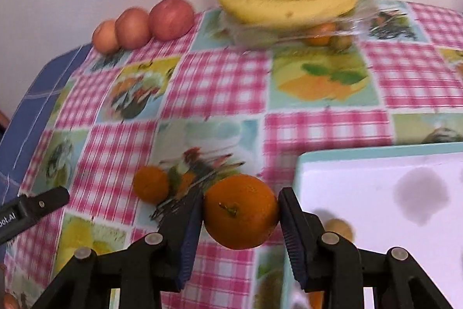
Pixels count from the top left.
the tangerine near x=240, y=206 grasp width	3.4 cm
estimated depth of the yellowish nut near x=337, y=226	14.5 cm
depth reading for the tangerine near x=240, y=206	9.8 cm
